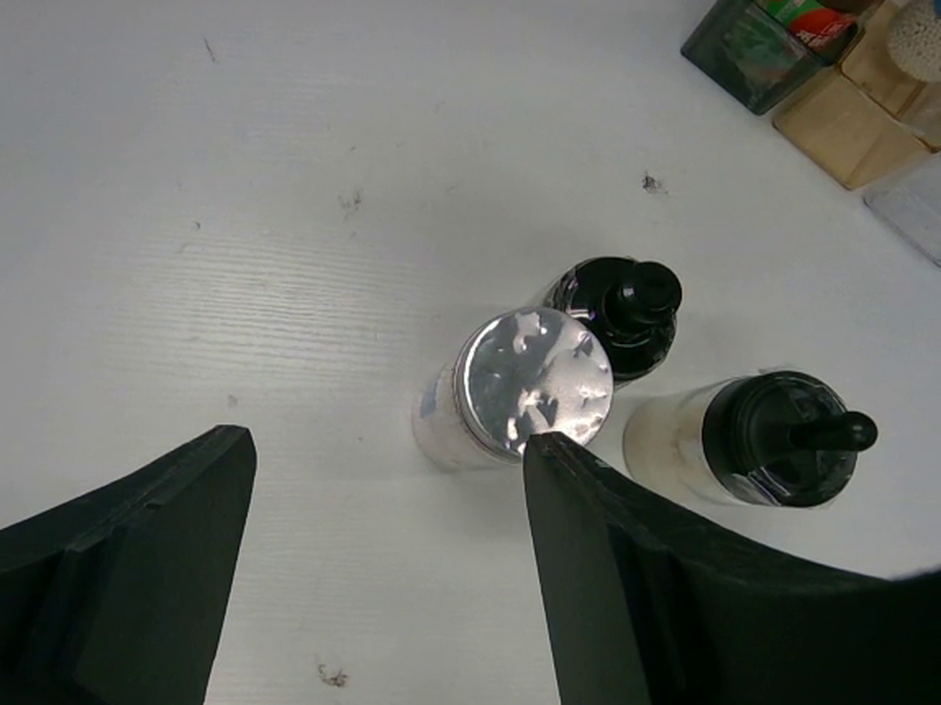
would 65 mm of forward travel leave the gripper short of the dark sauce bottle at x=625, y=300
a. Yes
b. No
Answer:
a
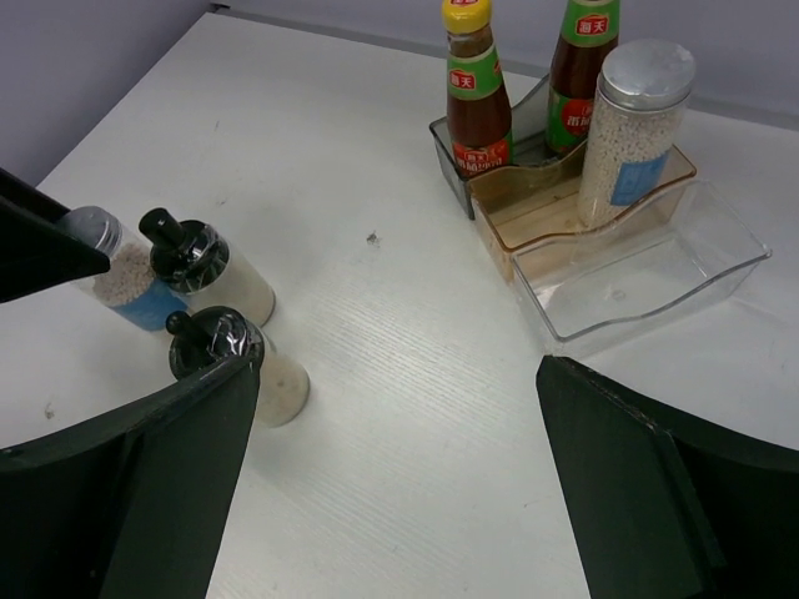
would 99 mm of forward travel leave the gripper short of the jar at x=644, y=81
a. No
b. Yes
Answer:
b
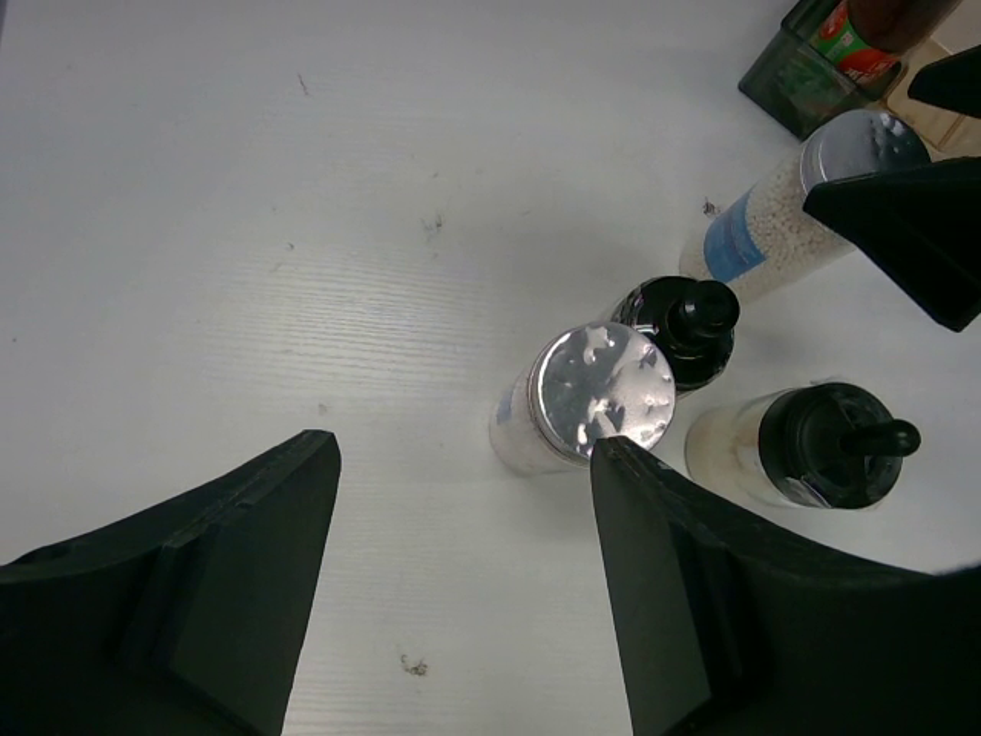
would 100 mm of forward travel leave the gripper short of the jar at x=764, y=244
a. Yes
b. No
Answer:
a
